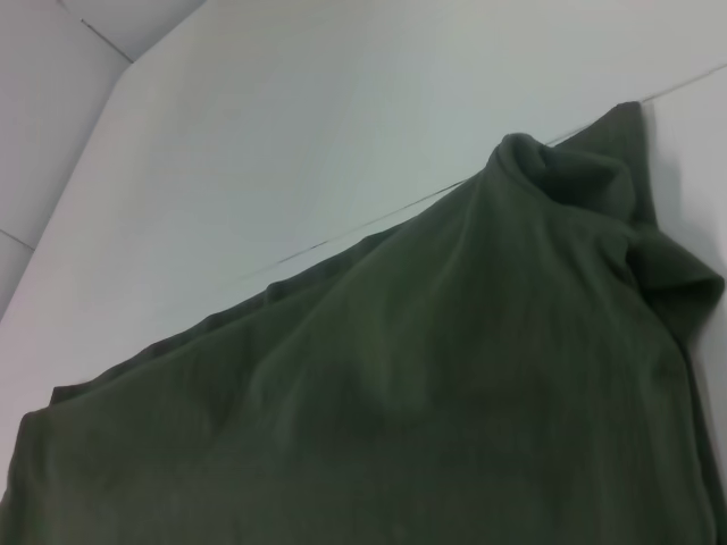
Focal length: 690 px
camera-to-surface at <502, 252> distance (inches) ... 11
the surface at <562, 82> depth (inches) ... 15
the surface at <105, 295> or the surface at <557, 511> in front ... surface at <557, 511>
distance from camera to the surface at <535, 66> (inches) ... 16
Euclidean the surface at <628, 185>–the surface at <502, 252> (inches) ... 2
